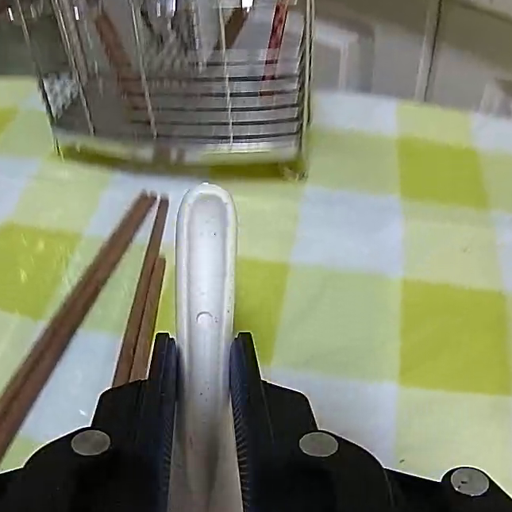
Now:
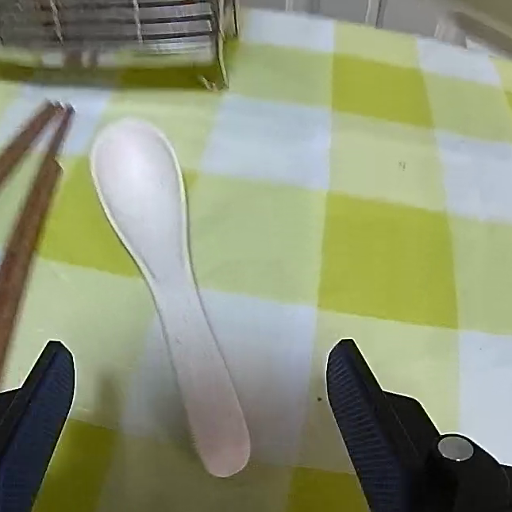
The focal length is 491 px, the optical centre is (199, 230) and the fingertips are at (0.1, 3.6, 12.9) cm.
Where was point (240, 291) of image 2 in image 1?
[333, 374]
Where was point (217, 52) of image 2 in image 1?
[300, 149]
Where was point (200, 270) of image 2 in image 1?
[298, 358]
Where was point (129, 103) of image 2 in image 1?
[220, 194]
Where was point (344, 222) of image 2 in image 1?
[418, 307]
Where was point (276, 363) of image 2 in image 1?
[364, 435]
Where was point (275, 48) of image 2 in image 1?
[346, 133]
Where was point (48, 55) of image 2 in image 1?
[142, 149]
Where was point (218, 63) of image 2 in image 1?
[300, 157]
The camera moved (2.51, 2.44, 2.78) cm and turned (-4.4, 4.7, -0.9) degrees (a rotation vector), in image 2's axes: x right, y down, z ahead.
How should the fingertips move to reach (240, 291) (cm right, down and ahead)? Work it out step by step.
Match in image 1: (333, 374)
Lens distortion: too large to triangulate
Depth ≈ 17.6 cm
Right of the camera = (x − centre x) × depth / focal length = (240 − 199) × 17.6 / 491 = 1.5 cm
Down from the camera = (y − centre y) × depth / focal length = (291 − 230) × 17.6 / 491 = 2.2 cm
From the fingertips = (right, down, depth) − fingertips = (1.5, 2.2, 17.6) − (0.1, 3.6, 12.9) = (1.4, -1.4, 4.7) cm
Between the fingers? no
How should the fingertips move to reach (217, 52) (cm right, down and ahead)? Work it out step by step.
Match in image 1: (300, 149)
Lens distortion: too large to triangulate
Depth ≈ 22.9 cm
Right of the camera ≈ 0.9 cm
Down from the camera ≈ -8.7 cm
From the fingertips = (right, down, depth) − fingertips = (0.9, -8.7, 22.9) − (0.1, 3.6, 12.9) = (0.8, -12.3, 10.0) cm
Between the fingers? no
